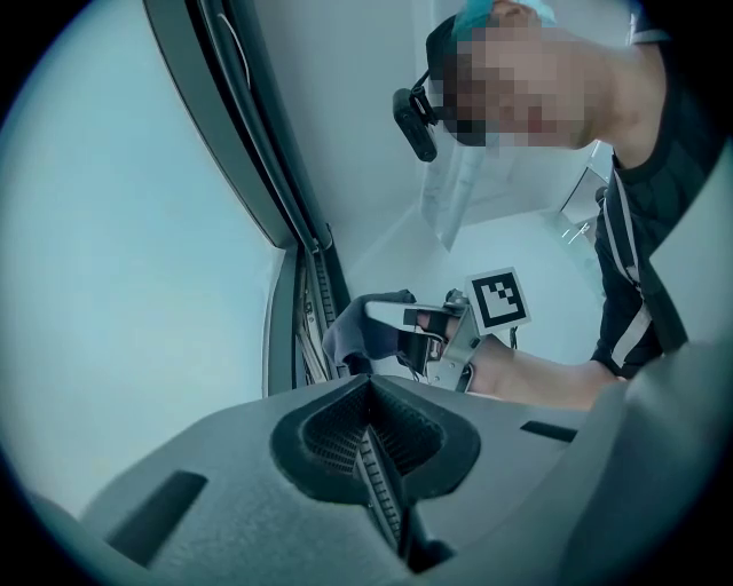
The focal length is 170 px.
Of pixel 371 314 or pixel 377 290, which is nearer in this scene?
pixel 371 314

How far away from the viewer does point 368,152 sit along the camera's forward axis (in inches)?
13.23

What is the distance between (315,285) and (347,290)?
2.74 inches

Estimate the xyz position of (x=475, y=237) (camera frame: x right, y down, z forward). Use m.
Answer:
(0.275, -0.133, 0.388)

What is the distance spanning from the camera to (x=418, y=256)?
37.8 cm

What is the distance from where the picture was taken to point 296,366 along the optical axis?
10.31 inches

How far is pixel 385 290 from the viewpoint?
35.4 cm

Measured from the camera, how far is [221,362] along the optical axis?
16.5cm

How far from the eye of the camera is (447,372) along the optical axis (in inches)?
6.73

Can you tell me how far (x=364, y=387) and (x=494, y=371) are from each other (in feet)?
0.508

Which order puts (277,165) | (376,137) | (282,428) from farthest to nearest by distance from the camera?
(376,137) → (277,165) → (282,428)

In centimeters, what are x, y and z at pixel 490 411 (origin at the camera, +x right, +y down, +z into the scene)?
(5.3, 5.3, 5.6)

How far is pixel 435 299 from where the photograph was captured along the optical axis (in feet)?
1.079

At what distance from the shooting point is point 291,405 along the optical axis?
0.217 ft

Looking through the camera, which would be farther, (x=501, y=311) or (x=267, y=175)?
(x=267, y=175)

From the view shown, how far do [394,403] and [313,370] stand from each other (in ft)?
0.752

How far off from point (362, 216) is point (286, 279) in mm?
273

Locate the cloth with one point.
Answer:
(353,335)

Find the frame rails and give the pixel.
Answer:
(307,301)
